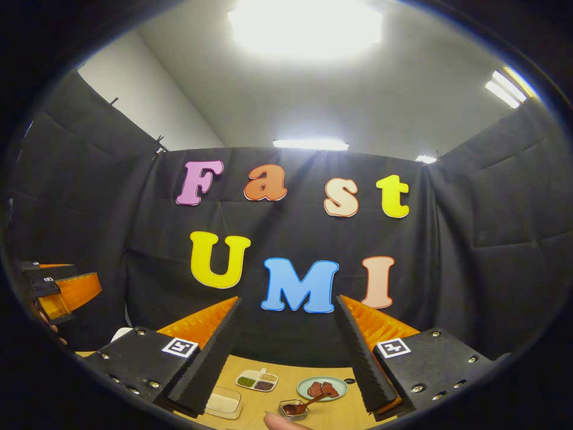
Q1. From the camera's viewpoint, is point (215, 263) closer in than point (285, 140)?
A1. yes

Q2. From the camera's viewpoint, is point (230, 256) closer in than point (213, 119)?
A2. yes

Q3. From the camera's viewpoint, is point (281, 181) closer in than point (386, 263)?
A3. no

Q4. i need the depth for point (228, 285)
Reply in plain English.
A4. The depth is 82.8 cm.

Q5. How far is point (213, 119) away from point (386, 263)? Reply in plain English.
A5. The distance is about 285.2 cm.

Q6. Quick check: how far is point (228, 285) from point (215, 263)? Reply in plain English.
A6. The distance is about 13.8 cm.

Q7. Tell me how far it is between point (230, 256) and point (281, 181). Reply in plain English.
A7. Straight line: 50.8 cm.

